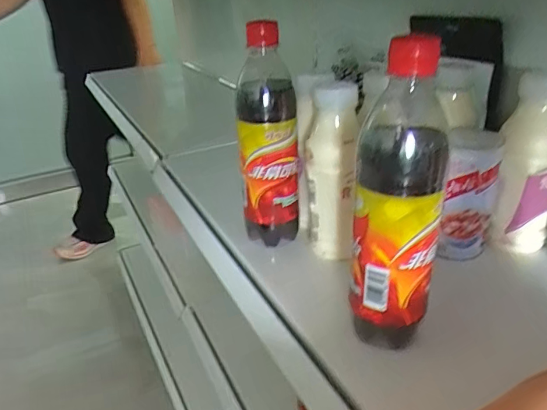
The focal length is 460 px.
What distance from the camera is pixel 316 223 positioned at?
46.8cm

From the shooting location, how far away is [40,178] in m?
2.10

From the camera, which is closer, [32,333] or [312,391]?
[312,391]

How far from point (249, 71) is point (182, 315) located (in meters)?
0.61

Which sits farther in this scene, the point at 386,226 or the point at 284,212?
the point at 284,212

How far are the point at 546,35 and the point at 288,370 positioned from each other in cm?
39.6

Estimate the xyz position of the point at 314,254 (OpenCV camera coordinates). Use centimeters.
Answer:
(4.3, 5.2, 48.4)

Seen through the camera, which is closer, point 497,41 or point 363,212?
point 363,212

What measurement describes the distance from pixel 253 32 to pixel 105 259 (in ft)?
4.82

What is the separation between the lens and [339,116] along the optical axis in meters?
0.42

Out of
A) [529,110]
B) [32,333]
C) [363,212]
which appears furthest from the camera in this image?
[32,333]

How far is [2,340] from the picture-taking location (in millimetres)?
1542

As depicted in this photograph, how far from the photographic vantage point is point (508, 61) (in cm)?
47.1

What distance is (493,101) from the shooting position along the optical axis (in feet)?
1.63

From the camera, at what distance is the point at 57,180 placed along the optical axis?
2055mm

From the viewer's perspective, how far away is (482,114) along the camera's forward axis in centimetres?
49.7

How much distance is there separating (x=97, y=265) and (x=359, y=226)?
1.55 metres

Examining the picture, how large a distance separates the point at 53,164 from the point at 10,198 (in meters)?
0.34

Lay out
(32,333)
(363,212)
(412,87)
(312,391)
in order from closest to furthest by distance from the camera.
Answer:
(412,87), (363,212), (312,391), (32,333)

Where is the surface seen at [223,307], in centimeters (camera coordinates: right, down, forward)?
(-9.8, 20.3, 91.4)

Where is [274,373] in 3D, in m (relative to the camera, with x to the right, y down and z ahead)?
(0.001, 0.368, 1.008)

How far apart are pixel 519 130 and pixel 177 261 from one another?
0.81 metres

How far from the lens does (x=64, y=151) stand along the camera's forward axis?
205.6 centimetres
